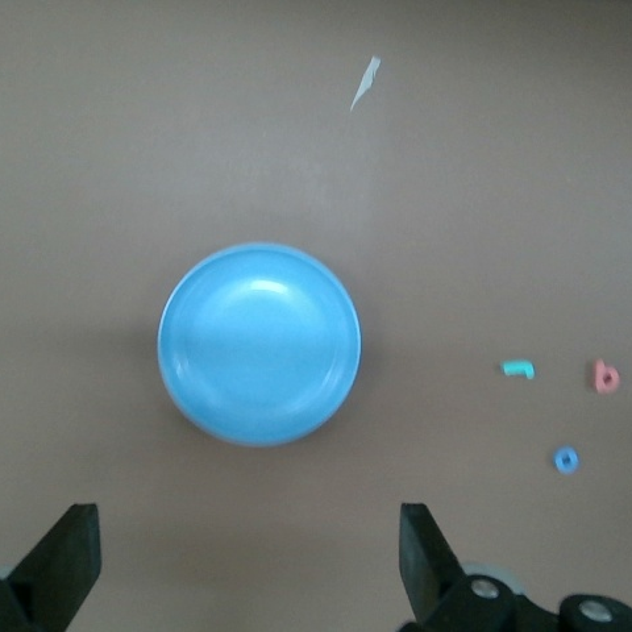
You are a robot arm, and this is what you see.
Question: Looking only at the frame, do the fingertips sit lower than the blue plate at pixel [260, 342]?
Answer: yes

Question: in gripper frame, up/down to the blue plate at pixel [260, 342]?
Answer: up by 1.0 cm

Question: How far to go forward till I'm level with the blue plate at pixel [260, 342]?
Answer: about 35.3 cm

